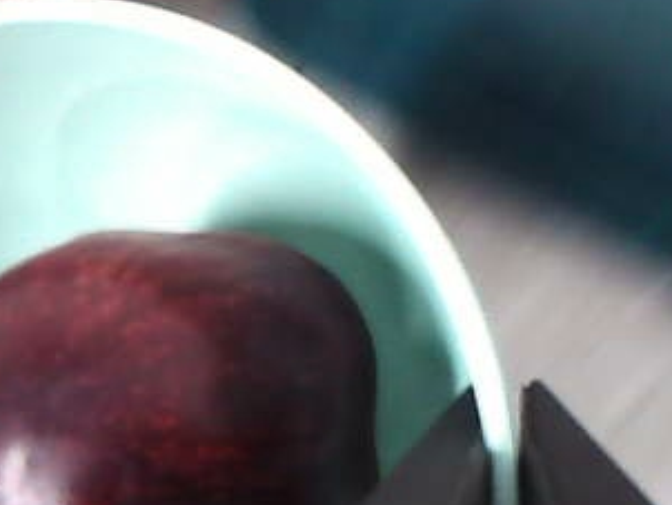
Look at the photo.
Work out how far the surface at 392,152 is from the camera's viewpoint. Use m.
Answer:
0.239 meters
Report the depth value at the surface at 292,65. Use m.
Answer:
0.255 meters
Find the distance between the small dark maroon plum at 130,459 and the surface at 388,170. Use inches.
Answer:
1.7 inches
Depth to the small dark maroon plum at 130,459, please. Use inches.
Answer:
4.7 inches
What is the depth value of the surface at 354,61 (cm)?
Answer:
24.8 centimeters
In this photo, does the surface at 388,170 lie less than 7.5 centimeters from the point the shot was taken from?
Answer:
No
